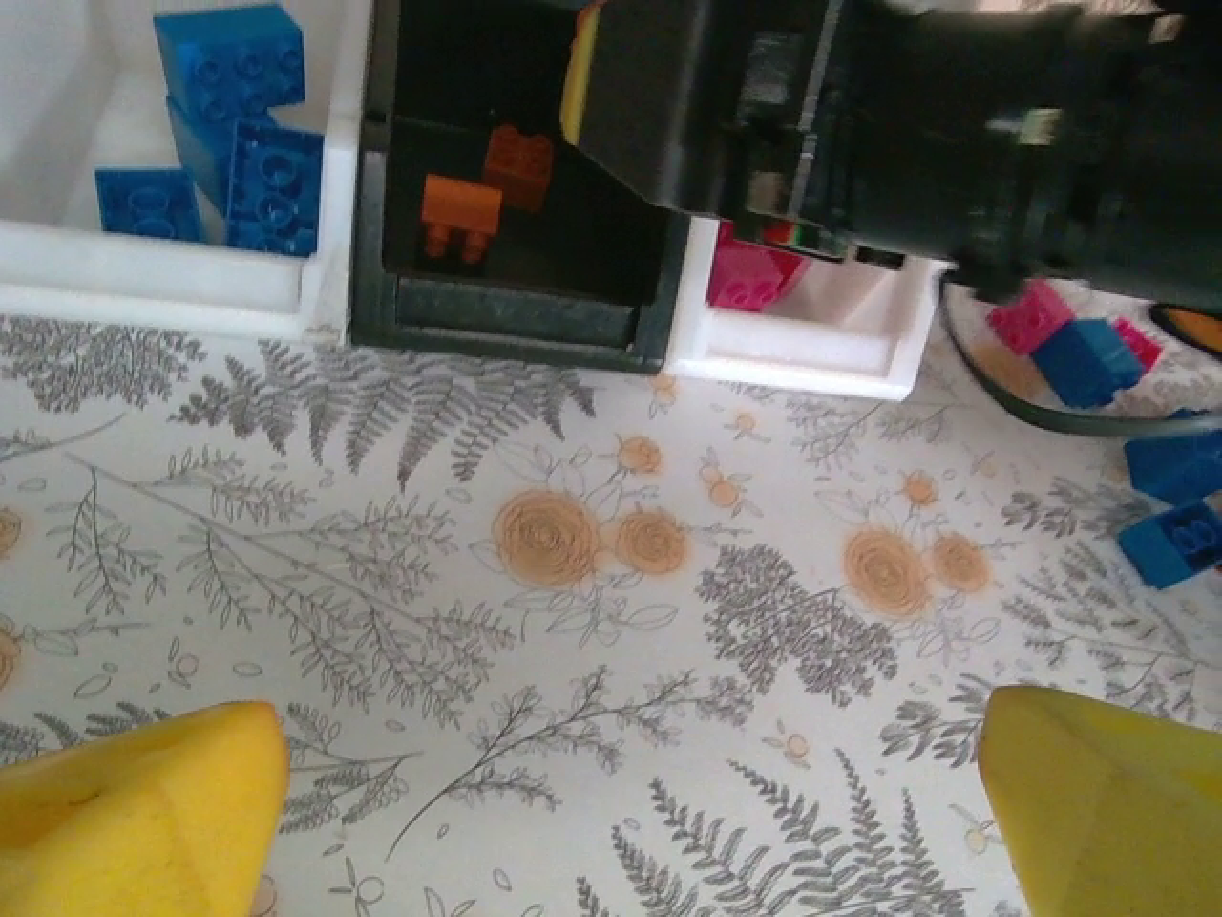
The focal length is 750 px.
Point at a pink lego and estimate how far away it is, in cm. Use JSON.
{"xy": [1024, 323], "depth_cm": 41.9}
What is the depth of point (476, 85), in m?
0.365
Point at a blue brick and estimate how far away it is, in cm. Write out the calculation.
Position in the image: (231, 62)
Endpoints: (165, 71), (302, 58)
Apparent size = √((302 - 165)² + (71 - 58)²) = 138 px
Physical size ≈ 4.9 cm
Distance = focal length · physical size / apparent size = 750 · 4.9 / 138 = 26.6 cm
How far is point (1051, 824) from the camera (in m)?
0.080
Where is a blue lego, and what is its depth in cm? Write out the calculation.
Position in the image: (1089, 363)
Endpoints: (1065, 328), (1112, 399)
Apparent size = √((1112 - 1065)² + (399 - 328)²) = 85 px
Physical size ≈ 4.7 cm
Distance = focal length · physical size / apparent size = 750 · 4.7 / 85 = 41.5 cm
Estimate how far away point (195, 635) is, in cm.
22.4
